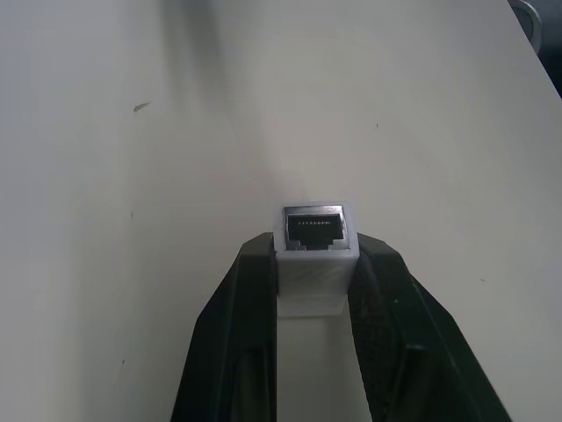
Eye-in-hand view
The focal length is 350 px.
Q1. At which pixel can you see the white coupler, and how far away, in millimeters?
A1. (x=314, y=246), 83 millimetres

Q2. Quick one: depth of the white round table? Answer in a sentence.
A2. There isn't a white round table in this view.

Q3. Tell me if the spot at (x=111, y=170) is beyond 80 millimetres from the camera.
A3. Yes

